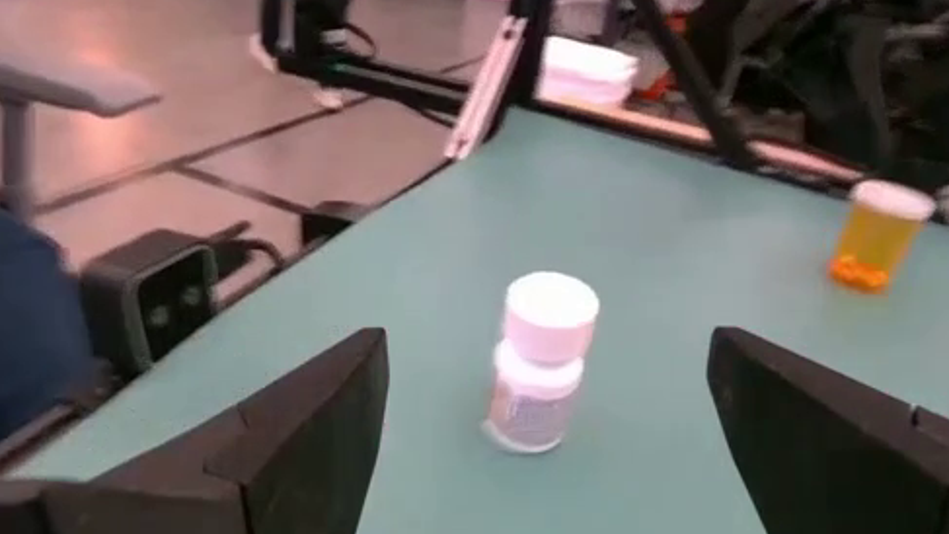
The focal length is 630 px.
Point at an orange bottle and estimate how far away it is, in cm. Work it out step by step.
Pixel: (877, 236)
Edges: (865, 290), (897, 184)
Span in the image = √((897 - 865)² + (290 - 184)²) = 111 px
Actual span ≈ 7.5 cm
Distance = focal length · actual span / span in the image = 630 · 7.5 / 111 = 42.6 cm
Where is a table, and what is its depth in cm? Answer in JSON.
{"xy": [328, 308], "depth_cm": 31.7}
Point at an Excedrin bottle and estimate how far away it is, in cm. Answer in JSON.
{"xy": [542, 363], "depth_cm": 23.6}
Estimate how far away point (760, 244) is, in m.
0.465
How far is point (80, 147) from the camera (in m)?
2.324
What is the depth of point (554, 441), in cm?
25.7
